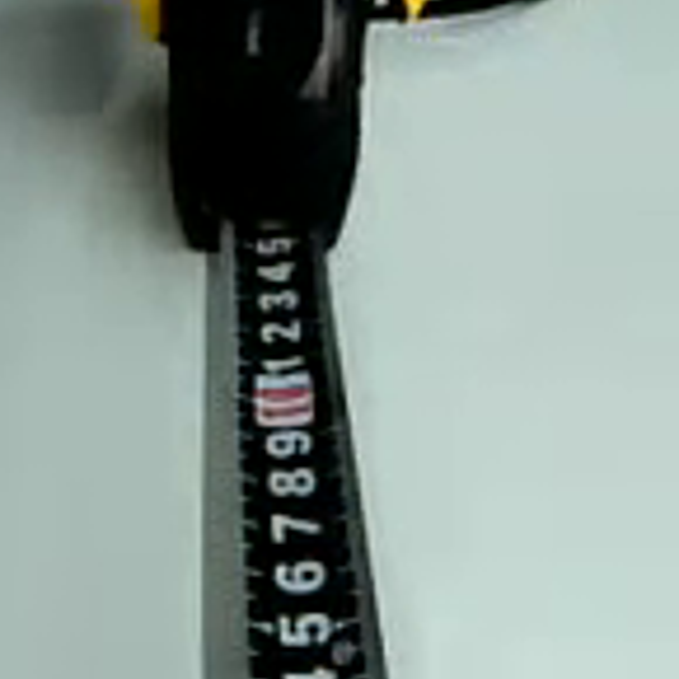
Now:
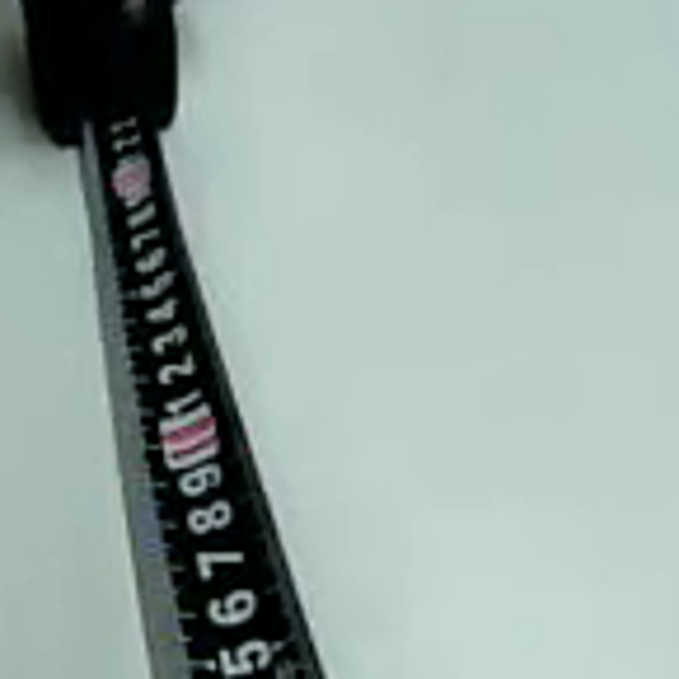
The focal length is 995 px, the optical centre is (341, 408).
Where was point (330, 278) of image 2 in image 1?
[502, 506]
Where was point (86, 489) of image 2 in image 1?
out of view
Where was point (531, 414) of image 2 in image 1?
out of view
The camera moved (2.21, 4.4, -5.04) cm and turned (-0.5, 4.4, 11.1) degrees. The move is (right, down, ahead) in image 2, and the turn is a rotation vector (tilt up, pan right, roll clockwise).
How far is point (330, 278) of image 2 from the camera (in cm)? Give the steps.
In image 1: (502, 506)
Lens distortion: small
With the camera's turn undone = (502, 506) rotated by (0.5, -4.4, -11.1) degrees = (440, 471)
Parallax in y = 471 - 278 = 193 px
Pixels from centre = 471 - 408 = 63 px
Depth = (focal length · move down - pixels from centre · move ahead) / parallax = (995 · 4.4 - 63 · (-5.04)) / 193 = (4378 - (-317.52)) / 193 = 4695.52 / 193 = 24.3 cm
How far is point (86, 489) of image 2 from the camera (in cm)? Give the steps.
In image 1: out of view, so can't triangulate
Estimated depth ≈ 20.0 cm
